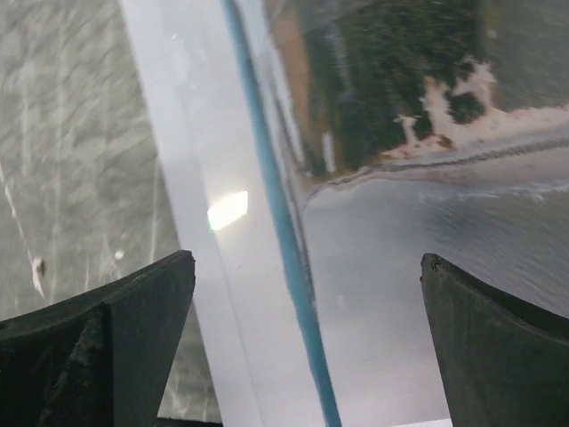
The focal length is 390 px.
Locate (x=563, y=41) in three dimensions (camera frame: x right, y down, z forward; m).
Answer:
(0.120, -0.074, 0.154)

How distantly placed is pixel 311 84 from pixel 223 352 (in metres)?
0.184

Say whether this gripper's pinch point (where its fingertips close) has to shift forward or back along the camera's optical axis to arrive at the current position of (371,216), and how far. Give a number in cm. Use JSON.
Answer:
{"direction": "forward", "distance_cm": 5.5}

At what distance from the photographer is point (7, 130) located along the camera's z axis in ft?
0.921

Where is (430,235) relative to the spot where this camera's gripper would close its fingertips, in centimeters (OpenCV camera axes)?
(6.8, -0.7, 4.7)

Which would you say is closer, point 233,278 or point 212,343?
point 233,278

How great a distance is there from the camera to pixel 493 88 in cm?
16.8

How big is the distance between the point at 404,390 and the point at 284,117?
0.173 m

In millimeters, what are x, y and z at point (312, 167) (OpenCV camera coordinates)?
(16, -25, 209)

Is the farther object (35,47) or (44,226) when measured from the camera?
(44,226)

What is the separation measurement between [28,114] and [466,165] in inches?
10.89

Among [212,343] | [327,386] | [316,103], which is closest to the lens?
[316,103]

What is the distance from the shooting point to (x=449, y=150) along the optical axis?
7.16 inches

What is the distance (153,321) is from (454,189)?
148 millimetres

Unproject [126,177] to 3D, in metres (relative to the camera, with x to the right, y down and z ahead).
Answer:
(-0.100, -0.023, 0.256)

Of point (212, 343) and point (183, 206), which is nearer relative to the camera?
point (183, 206)

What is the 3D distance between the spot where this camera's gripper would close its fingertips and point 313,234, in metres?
0.071

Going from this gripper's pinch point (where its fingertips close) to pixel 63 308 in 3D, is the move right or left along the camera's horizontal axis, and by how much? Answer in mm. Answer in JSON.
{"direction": "left", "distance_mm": 59}

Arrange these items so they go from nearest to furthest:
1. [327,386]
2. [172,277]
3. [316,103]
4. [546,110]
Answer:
1. [172,277]
2. [546,110]
3. [316,103]
4. [327,386]

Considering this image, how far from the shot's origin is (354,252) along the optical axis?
21.3cm

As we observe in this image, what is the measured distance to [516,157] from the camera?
172 mm

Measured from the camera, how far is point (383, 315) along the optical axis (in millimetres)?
216

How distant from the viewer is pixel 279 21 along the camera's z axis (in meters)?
0.195

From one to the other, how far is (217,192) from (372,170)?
93mm

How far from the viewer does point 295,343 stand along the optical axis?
0.243 metres

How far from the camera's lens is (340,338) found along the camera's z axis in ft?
0.754
